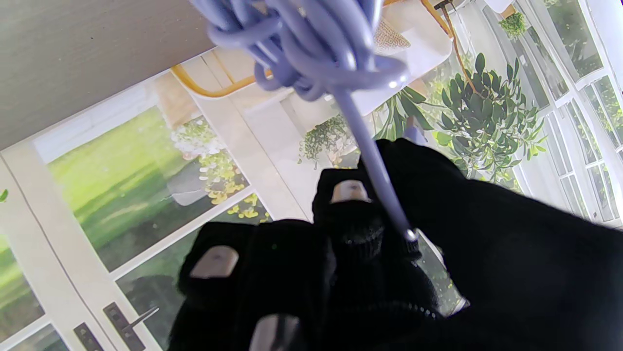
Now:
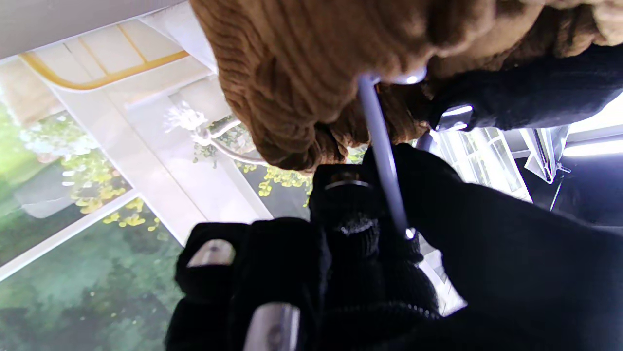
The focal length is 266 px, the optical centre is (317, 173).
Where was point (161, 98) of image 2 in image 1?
[273, 104]
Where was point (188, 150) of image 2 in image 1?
[294, 152]
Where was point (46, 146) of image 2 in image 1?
[189, 146]
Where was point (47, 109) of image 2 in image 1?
[189, 114]
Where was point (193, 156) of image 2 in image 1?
[298, 158]
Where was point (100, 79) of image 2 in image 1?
[228, 87]
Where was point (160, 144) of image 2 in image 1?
[272, 146]
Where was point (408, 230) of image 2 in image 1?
on the gripper
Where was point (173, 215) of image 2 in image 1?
[279, 211]
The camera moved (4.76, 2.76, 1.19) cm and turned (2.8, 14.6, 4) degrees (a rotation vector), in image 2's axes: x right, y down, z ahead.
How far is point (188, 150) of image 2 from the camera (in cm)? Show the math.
Match in image 1: (294, 152)
Lens distortion: small
With the camera's turn undone = (294, 152) rotated by (-2.8, -14.6, -4) degrees = (222, 168)
Parallax in x = 222 - 188 = 34 px
Pixels from centre = 222 - 317 = -95 px
Depth = (focal length * move right - pixels from centre * move ahead) / parallax = (266 * 4.76 - (-95) * 1.19) / 34 = (1266.16 - (-113.05)) / 34 = 1379.21 / 34 = 40.6 cm
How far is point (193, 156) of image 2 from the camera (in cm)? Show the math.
Match in image 1: (298, 158)
Lens distortion: small
With the camera's turn undone = (298, 158) rotated by (-2.8, -14.6, -4) degrees = (227, 175)
Parallax in x = 227 - 193 = 34 px
Pixels from centre = 227 - 317 = -90 px
Depth = (focal length * move right - pixels from centre * move ahead) / parallax = (266 * 4.76 - (-90) * 1.19) / 34 = (1266.16 - (-107.1)) / 34 = 1373.26 / 34 = 40.4 cm
